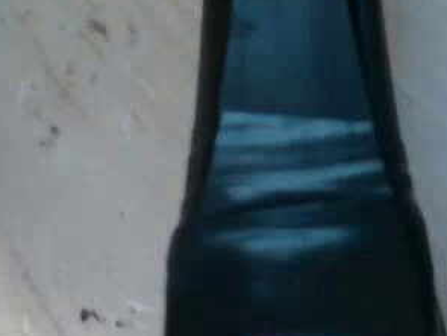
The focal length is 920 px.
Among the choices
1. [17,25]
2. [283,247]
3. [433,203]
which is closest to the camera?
[283,247]

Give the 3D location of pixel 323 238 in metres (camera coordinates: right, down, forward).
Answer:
(0.010, 0.007, 0.088)

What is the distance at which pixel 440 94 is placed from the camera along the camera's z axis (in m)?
0.182

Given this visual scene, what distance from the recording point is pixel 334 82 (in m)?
0.099

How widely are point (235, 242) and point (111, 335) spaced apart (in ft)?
0.304

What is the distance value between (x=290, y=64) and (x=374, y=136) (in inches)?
0.51

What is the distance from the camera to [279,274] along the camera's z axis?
8.6 centimetres

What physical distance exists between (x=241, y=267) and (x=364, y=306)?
1.2 centimetres

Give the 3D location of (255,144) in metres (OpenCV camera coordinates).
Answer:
(0.003, -0.002, 0.095)

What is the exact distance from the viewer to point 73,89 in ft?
0.626

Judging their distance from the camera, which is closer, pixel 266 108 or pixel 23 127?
pixel 266 108

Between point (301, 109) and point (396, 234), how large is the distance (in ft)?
0.057

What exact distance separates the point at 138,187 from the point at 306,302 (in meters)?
0.102

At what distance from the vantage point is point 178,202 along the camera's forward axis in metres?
0.181

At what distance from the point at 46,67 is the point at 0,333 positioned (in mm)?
54

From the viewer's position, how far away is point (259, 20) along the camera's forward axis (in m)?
0.104

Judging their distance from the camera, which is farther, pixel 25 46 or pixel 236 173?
pixel 25 46

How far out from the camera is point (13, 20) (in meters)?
0.197

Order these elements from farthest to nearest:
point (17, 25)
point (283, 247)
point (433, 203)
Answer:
point (17, 25) → point (433, 203) → point (283, 247)

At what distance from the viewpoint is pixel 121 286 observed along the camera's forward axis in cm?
17.8

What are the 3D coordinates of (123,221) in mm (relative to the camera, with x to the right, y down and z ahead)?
(-19, 11, 182)

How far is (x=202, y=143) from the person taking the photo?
0.318 ft

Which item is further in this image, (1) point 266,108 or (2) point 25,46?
(2) point 25,46
